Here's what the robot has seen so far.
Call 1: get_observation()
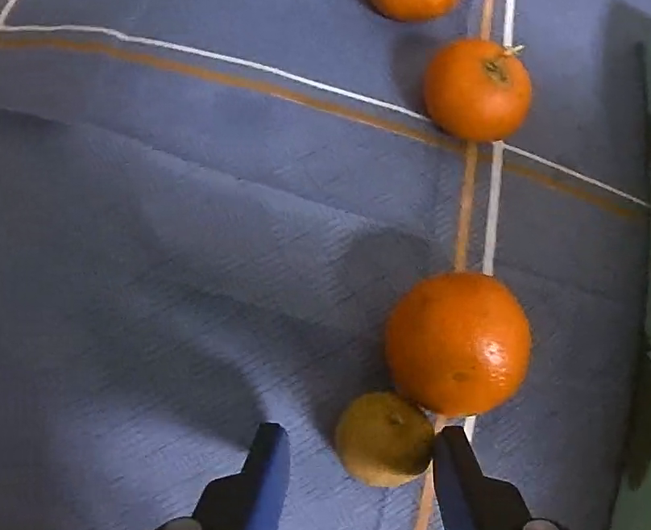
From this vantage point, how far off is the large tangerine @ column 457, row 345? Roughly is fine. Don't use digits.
Eleven centimetres
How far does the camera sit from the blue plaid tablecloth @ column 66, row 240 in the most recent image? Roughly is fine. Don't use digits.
Fourteen centimetres
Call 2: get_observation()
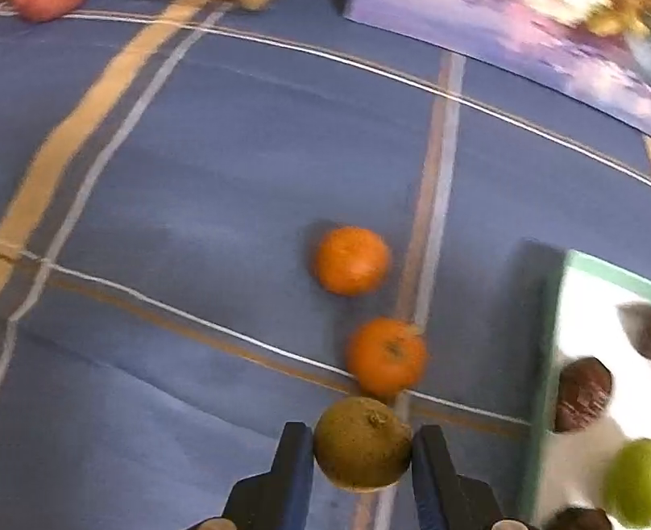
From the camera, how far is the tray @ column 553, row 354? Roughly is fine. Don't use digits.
Twenty-three centimetres
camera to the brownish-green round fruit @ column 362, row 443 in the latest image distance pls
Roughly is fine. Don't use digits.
Eleven centimetres
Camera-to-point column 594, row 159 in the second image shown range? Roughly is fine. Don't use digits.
Thirty-five centimetres
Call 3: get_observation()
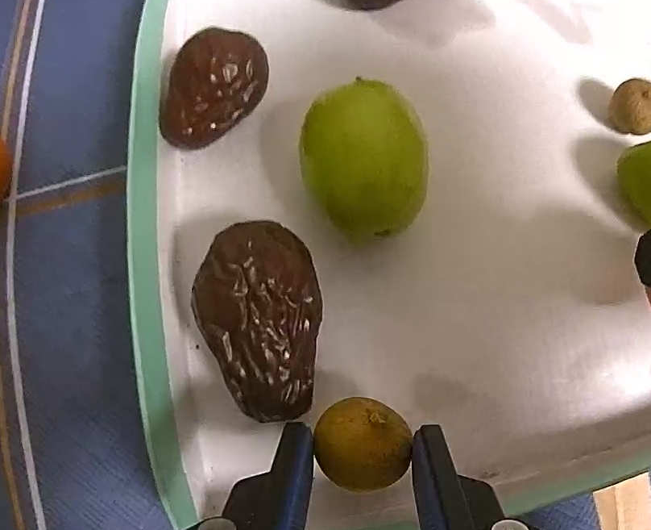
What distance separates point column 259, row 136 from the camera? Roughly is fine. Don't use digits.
Eighteen centimetres
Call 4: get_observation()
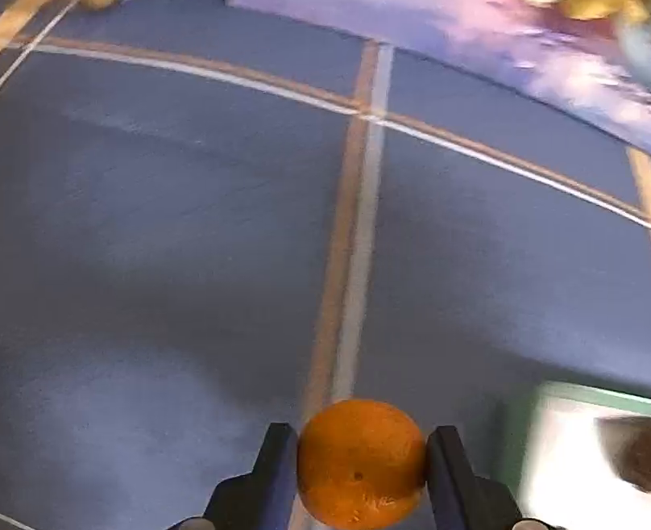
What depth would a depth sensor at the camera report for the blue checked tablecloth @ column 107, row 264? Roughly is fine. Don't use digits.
Nineteen centimetres
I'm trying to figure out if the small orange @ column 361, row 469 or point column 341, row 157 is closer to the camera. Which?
The small orange @ column 361, row 469
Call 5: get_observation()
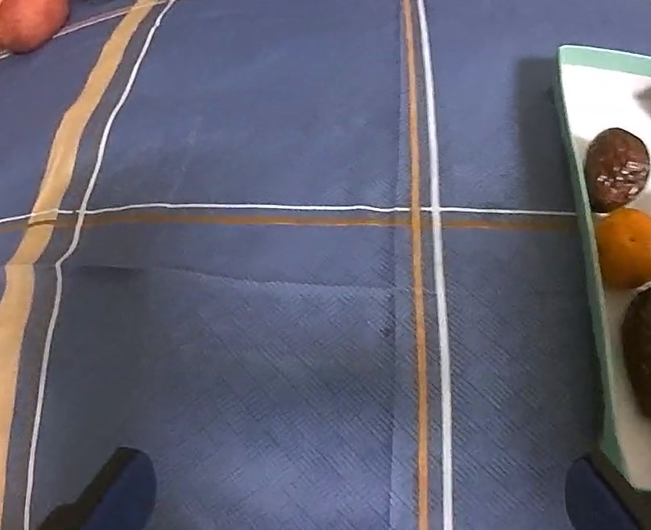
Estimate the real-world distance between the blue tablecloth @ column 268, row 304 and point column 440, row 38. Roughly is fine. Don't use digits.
Twenty centimetres
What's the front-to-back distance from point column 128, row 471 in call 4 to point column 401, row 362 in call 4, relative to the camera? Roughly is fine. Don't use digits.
Four centimetres
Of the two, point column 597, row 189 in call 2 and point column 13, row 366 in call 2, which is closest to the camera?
Point column 13, row 366 in call 2
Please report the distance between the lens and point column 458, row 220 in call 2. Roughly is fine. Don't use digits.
Twenty-nine centimetres
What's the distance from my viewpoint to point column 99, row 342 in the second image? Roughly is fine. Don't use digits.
Twenty-two centimetres
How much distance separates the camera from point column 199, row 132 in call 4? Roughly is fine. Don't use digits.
Twenty-two centimetres
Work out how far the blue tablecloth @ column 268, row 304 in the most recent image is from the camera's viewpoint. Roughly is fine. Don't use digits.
Twenty-two centimetres
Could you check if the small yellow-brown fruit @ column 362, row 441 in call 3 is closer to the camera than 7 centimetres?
No
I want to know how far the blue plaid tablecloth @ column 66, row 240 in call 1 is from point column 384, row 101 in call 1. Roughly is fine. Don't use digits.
Eleven centimetres
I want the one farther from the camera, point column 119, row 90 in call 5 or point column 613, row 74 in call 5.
Point column 119, row 90 in call 5
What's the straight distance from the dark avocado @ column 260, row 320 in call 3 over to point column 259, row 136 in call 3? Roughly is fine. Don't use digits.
Eight centimetres
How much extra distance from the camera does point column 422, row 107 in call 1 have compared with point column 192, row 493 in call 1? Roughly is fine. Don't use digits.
Four centimetres
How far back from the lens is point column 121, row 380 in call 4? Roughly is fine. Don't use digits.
Seventeen centimetres
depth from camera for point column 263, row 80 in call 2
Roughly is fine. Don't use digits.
Thirty-three centimetres
